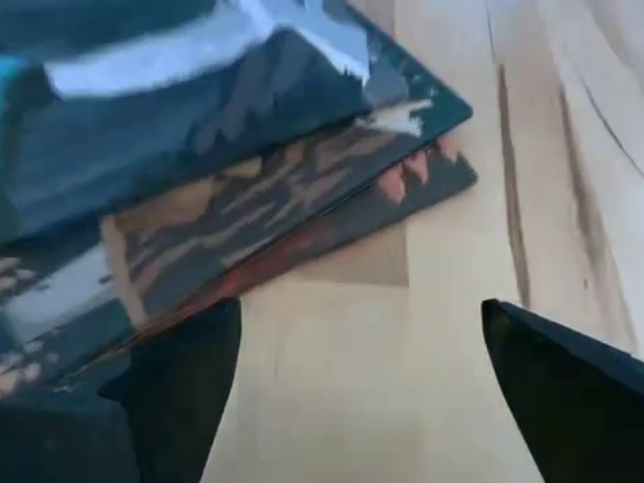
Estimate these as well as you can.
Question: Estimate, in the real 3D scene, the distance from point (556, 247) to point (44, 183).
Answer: 20.6 centimeters

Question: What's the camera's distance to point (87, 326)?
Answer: 14.4 centimeters

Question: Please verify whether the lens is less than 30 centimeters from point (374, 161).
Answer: yes

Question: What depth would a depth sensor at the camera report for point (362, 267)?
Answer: 17.1 centimeters

